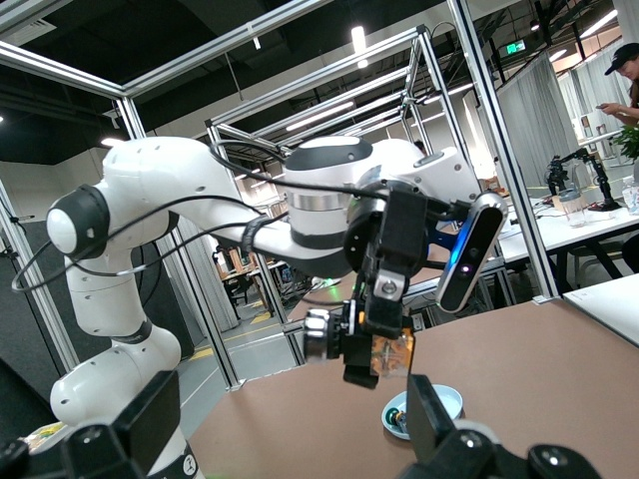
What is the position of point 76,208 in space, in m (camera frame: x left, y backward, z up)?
(0.314, -0.490, 0.042)

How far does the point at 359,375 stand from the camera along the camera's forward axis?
365 mm

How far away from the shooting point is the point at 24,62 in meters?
1.073

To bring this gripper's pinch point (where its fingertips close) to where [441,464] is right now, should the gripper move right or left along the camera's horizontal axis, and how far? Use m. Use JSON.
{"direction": "right", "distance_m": 0.040}

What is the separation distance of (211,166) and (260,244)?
12.5 centimetres

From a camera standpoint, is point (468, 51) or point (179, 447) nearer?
point (179, 447)

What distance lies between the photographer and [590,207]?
219.1 cm

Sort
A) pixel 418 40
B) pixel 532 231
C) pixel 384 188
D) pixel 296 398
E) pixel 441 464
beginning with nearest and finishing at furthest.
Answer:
pixel 441 464
pixel 384 188
pixel 296 398
pixel 532 231
pixel 418 40

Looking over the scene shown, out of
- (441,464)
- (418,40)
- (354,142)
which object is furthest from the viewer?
(418,40)

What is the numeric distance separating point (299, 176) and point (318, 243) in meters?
0.081

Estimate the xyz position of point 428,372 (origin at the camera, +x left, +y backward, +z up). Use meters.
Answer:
(-0.287, -1.035, -0.354)

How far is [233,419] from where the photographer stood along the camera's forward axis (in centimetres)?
117.4

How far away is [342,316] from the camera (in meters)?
0.362

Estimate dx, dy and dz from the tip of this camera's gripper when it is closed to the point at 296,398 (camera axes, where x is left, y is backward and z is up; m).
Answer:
(0.067, -0.996, -0.415)

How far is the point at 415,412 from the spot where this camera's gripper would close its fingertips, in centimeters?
5.3

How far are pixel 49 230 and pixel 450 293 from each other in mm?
500

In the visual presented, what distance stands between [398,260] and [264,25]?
3.619 ft

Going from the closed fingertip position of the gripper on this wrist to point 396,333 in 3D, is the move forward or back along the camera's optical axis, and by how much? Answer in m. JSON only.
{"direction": "forward", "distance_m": 0.140}

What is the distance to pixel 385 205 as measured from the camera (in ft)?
1.046

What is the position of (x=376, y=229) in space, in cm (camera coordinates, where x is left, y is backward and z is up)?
(-4.7, -33.5, 1.0)

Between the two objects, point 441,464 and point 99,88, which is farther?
point 99,88

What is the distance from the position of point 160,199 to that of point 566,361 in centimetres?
90.9

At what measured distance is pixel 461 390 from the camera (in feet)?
2.969

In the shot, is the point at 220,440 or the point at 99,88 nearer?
the point at 220,440

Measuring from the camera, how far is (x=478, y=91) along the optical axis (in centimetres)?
115.9

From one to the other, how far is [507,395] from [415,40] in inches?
59.04

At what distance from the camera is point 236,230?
48.6cm
